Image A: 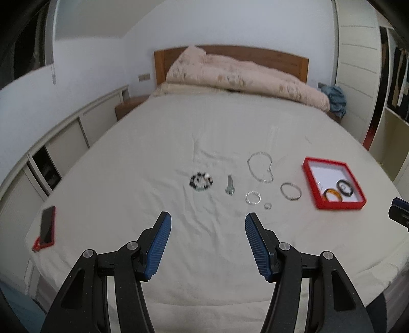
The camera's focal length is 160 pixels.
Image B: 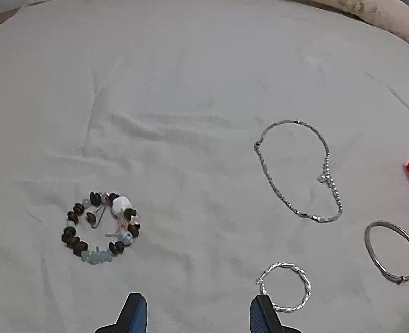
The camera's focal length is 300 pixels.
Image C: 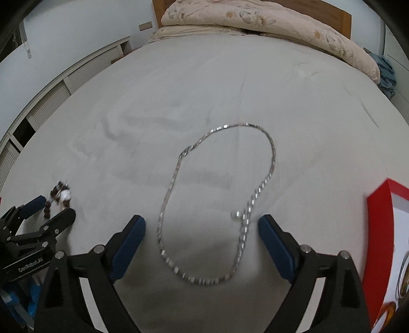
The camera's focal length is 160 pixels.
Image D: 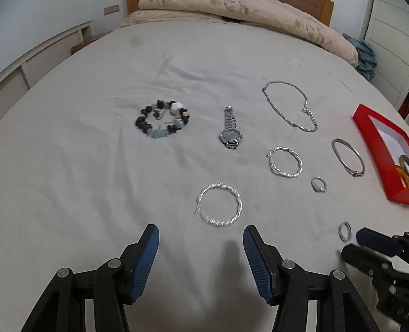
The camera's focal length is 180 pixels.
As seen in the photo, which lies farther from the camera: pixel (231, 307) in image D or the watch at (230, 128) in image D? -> It would be the watch at (230, 128) in image D.
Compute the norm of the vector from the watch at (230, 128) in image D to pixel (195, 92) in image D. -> Around 9.6 cm.
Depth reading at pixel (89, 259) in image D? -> Around 11.2 cm.
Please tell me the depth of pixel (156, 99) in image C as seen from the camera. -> I'd estimate 23.4 cm.
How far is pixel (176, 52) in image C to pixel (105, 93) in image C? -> I'd say 30.8 cm.
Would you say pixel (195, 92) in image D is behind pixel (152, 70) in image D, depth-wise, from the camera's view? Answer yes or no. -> No
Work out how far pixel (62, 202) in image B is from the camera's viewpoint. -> Approximately 25.1 cm.
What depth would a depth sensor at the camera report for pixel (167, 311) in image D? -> About 9.5 cm from the camera.
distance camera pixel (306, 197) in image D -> Close to 15.9 cm.
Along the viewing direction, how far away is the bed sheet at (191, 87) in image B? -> It's 41.9 cm away.
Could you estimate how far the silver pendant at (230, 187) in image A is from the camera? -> The camera is 43.5 cm from the silver pendant at (230, 187) in image A.
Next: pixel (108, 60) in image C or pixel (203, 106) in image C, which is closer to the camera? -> Looks like pixel (203, 106) in image C.
